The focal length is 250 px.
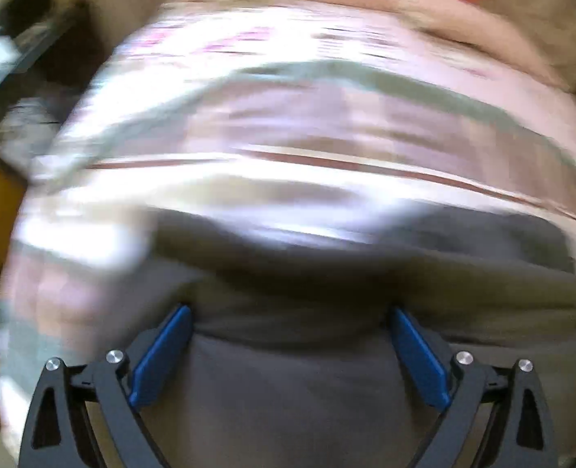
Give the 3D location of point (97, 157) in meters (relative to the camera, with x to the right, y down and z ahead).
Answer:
(-0.264, -0.106, 0.259)

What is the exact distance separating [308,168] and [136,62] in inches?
17.47

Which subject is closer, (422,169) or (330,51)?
(422,169)

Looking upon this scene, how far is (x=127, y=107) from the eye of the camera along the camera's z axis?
29.0cm

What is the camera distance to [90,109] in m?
0.304

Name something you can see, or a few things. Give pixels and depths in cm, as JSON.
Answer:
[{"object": "bed", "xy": [308, 139], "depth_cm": 25.4}]

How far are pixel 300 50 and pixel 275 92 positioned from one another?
0.132 meters

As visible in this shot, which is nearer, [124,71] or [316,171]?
[316,171]

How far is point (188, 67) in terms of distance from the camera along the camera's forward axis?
1.041 feet

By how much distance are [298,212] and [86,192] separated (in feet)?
0.887

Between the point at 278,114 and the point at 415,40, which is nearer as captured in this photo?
the point at 278,114

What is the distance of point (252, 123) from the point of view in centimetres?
26.3

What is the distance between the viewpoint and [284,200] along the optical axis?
22.7 centimetres

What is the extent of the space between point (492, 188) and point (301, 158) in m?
0.265

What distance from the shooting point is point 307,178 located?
0.774ft

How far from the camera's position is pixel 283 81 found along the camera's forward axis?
0.292 metres

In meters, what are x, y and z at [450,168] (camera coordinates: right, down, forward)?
(0.203, -0.082, 0.258)

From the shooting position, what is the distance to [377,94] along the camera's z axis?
28.9cm
